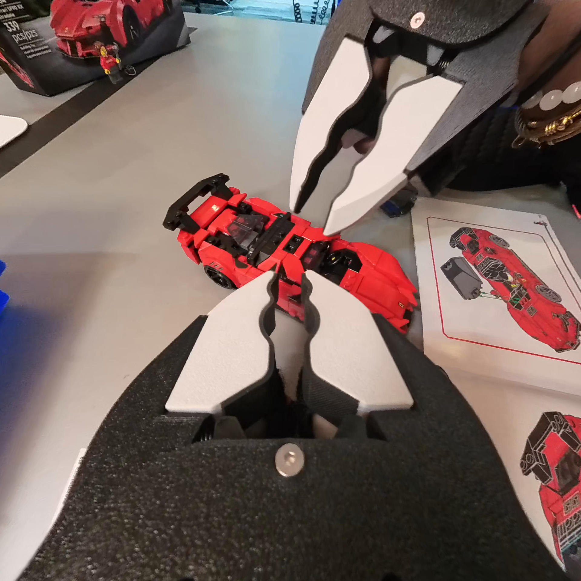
Question: Can you tell how far the open instruction booklet at (490, 283) is from the camera? Use meters.
Answer: 0.190 metres

Question: Estimate depth: the point at (95, 84). Use meters.
Answer: 0.358 metres

Question: How far away does the point at (337, 388) sit from the point where this was shot? Use meters.
Answer: 0.067 metres

Question: What's the z-distance of the point at (541, 15) from the camera? Use meters.
Answer: 0.096 metres

